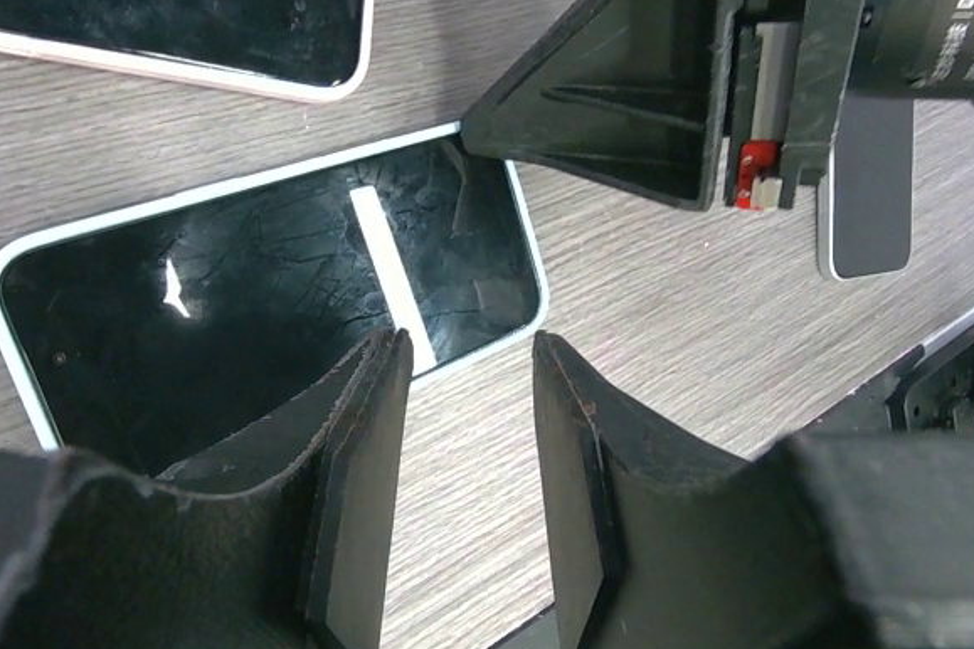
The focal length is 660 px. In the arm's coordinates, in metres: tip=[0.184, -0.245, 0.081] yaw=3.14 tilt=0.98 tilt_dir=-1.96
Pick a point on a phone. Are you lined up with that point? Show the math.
Phone: pixel (162, 323)
Spot straight below the gripper: (372, 330)
Offset right in the image ≈ -0.059 m
Offset up in the image ≈ 0.004 m
Image right, in the arm's axes = (cos(yaw), sin(yaw)) = (cos(3.14), sin(3.14)) = (-1.000, 0.002)
Image up, in the arm's axes = (-sin(yaw), cos(yaw)) = (-0.002, -1.000)
Move = offset right * image right + offset up * image up = -0.059 * (-1.000, 0.002) + 0.004 * (-0.002, -1.000) = (0.059, -0.004) m
Target = tip + move = (0.184, -0.245) + (0.059, -0.004) = (0.243, -0.249) m
Length of the move = sqrt(0.059^2 + (-0.004)^2) = 0.059 m
Lined up (within 0.02 m)? 0.059 >= 0.02, so no
